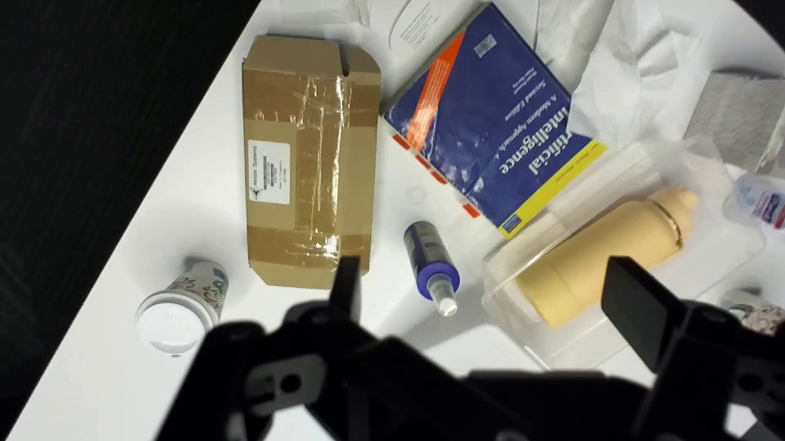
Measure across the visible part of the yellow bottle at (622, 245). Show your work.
Actual span ≈ 26.2 cm
Edge pixels: (531, 302), (697, 199)
Span in pixels = √((697 − 531)² + (302 − 199)²) = 195 px
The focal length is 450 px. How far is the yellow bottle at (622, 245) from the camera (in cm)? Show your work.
Depth = focal length × actual span / span in pixels = 450 × 26.2 / 195 = 60.5 cm
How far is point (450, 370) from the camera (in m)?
0.611
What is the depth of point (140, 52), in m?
1.244
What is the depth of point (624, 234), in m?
0.597
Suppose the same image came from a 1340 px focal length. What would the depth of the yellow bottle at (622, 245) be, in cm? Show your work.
Depth = focal length × actual span / span in pixels = 1340 × 26.2 / 195 = 180.0 cm
